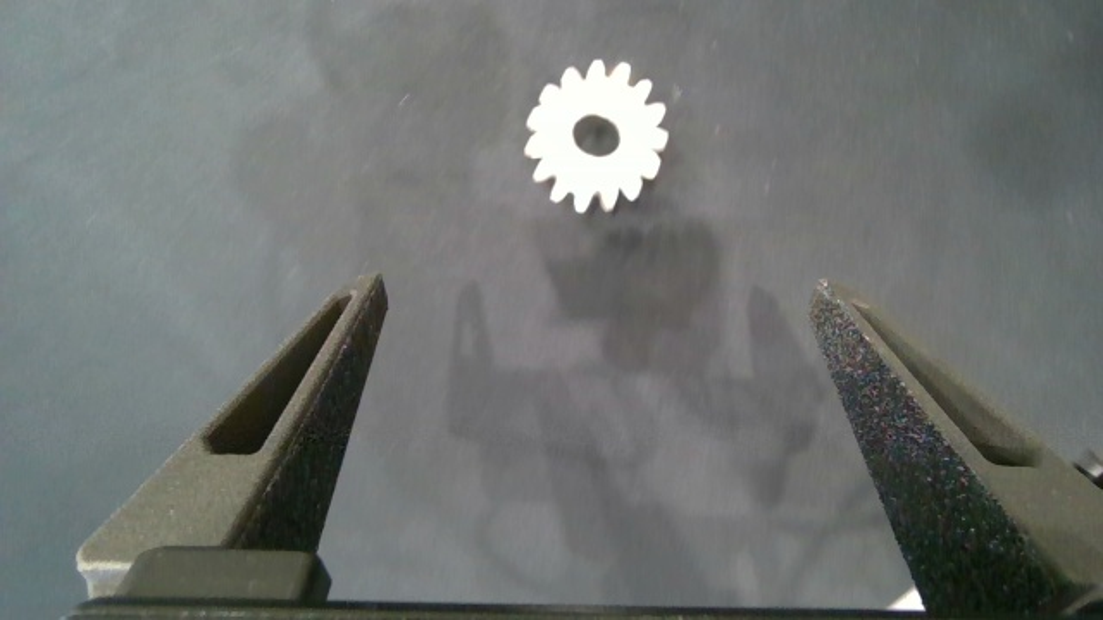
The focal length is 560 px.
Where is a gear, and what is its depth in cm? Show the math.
Location: (595, 111)
Edges: (552, 189), (643, 79)
Size in pixels = √((643 - 552)² + (189 - 79)²) = 143 px
Real size ≈ 4.3 cm
Depth = focal length · real size / size in pixels = 560 · 4.3 / 143 = 16.8 cm
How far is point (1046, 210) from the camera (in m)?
0.182
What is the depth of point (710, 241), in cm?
19.2
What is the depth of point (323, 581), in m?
0.063
